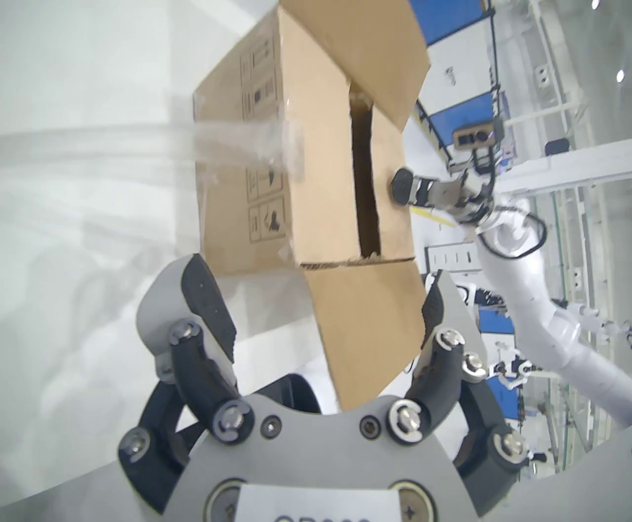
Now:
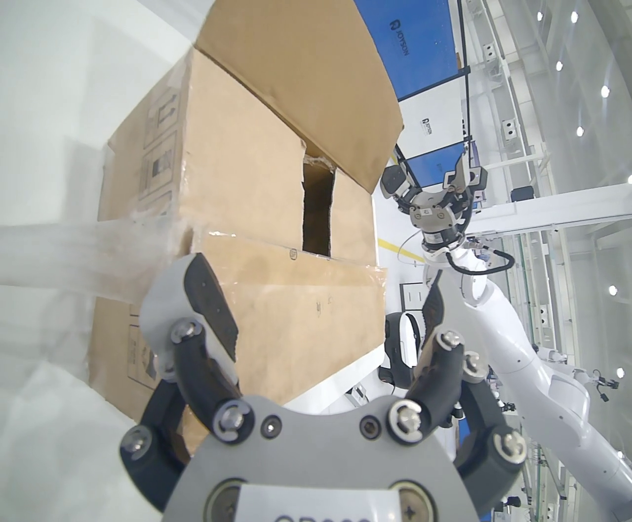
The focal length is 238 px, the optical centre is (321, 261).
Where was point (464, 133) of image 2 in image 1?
[492, 83]
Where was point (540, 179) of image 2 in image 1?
[577, 129]
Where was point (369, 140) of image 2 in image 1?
[400, 78]
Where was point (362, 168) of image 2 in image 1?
[395, 104]
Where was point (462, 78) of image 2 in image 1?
[487, 21]
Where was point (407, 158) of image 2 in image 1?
[429, 114]
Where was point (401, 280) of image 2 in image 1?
[425, 243]
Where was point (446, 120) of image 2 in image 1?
[472, 69]
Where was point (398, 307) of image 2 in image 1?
[423, 269]
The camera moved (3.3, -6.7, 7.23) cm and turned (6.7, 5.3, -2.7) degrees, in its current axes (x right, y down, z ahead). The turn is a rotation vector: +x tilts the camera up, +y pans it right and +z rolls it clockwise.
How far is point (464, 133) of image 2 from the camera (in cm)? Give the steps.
Same point in image 1: (492, 83)
Lens distortion: too large to triangulate
Estimated depth ≈ 325.9 cm
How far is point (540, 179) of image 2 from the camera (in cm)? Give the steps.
Same point in image 1: (577, 129)
Lens distortion: too large to triangulate
Estimated depth ≈ 467.6 cm
